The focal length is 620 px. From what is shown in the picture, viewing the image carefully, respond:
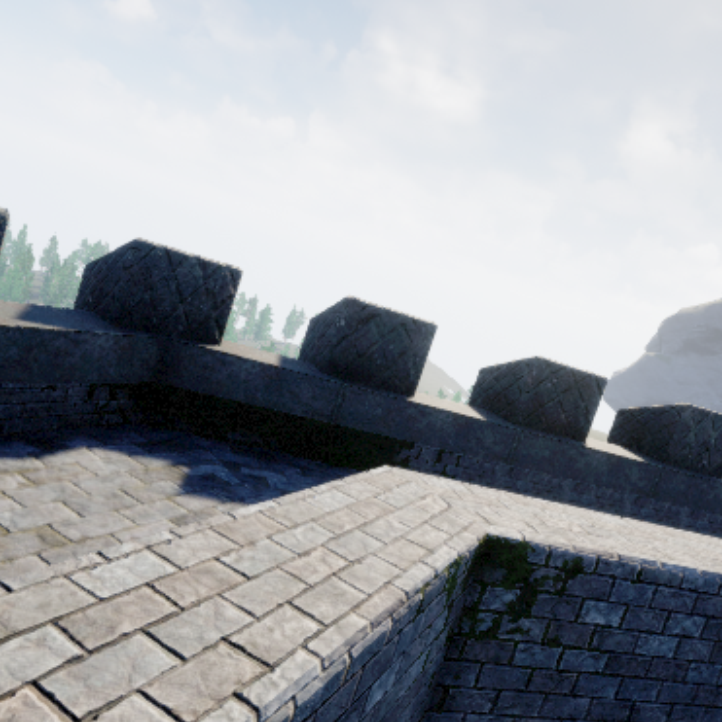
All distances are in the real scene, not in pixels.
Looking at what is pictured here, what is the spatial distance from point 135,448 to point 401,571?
4.18 metres

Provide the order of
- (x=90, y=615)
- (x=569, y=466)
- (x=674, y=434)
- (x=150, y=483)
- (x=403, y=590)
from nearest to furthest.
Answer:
(x=90, y=615) < (x=403, y=590) < (x=150, y=483) < (x=569, y=466) < (x=674, y=434)

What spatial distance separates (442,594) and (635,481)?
726cm

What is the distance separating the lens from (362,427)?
801 cm

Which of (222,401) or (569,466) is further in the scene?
(569,466)

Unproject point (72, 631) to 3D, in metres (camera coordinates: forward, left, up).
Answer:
(1.92, 0.87, -0.82)

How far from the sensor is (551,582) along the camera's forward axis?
429 cm

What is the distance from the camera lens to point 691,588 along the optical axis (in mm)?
4702

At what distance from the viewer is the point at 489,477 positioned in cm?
875

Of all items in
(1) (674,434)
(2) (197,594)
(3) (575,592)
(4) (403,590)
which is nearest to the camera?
(2) (197,594)

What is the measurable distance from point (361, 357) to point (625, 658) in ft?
15.1

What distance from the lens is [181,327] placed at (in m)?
7.24

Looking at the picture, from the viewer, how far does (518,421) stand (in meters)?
9.06

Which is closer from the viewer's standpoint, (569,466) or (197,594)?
(197,594)

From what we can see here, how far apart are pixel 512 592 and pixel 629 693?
4.90ft

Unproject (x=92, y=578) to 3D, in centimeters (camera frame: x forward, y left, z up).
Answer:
(221, 93, -76)

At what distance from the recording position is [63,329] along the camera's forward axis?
581 centimetres

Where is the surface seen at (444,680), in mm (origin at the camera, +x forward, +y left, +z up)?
(4185, -564, -2125)

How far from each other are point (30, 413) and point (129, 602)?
4336 mm

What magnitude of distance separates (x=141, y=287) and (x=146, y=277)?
0.12 m

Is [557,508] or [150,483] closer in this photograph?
[557,508]

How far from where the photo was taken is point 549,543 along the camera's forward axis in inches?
167

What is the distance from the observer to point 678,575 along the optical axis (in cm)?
463
